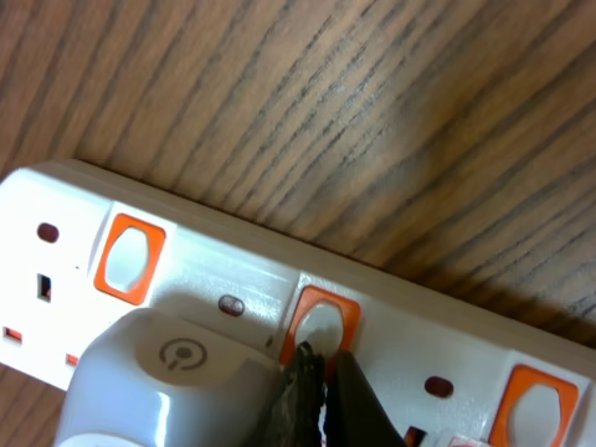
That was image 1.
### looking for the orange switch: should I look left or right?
left

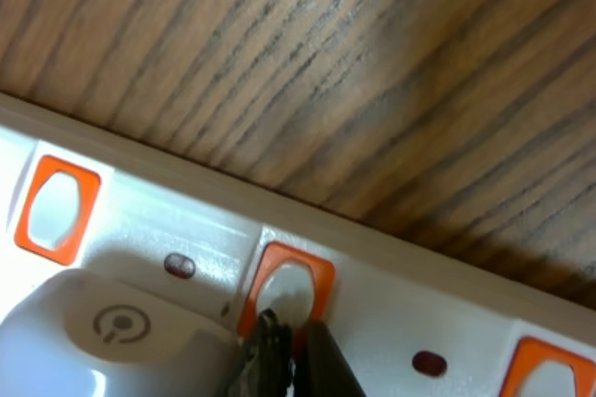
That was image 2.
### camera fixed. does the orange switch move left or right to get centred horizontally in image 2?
right

